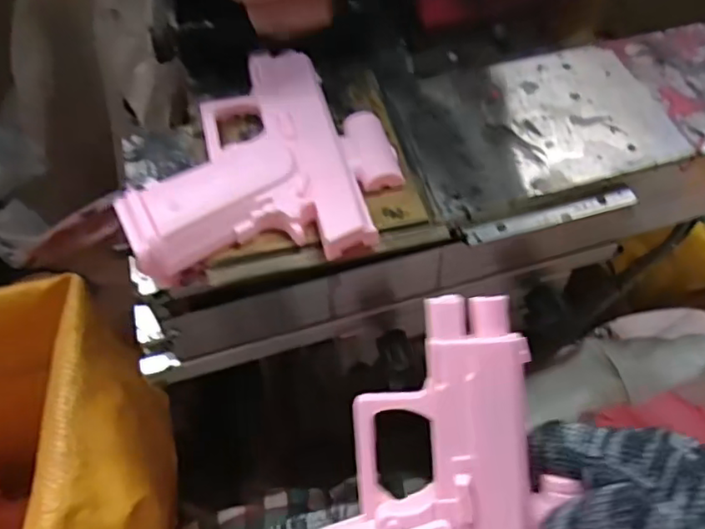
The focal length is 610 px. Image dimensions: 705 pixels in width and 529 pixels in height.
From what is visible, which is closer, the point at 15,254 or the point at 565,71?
the point at 565,71

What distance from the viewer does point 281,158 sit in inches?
11.57

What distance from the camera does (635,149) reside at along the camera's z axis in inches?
13.16

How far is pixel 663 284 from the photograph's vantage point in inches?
26.87

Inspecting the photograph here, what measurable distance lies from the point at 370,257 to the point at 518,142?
117 millimetres

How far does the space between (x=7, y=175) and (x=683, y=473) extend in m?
0.741

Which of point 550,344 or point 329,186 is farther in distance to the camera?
point 550,344

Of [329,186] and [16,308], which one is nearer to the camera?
[329,186]

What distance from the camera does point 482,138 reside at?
341 millimetres

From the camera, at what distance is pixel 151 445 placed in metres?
0.447

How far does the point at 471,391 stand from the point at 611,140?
19.5 centimetres

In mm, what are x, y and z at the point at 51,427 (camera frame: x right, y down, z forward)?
(-197, 107, 418)

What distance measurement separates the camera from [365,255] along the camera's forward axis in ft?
0.947

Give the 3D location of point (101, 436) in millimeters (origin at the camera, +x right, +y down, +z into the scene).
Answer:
(-165, 113, 417)

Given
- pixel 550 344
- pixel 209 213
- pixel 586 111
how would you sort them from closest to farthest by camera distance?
pixel 209 213 → pixel 586 111 → pixel 550 344

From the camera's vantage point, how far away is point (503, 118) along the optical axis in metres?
0.351

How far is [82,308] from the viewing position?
467mm

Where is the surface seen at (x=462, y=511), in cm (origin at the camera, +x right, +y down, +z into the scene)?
(4.1, 9.0, 22.3)

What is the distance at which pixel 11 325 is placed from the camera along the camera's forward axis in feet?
1.589

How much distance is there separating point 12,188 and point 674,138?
0.685 meters

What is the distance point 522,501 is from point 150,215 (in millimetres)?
191

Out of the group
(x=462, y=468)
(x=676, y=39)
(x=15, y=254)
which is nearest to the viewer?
(x=462, y=468)

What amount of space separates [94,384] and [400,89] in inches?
11.44
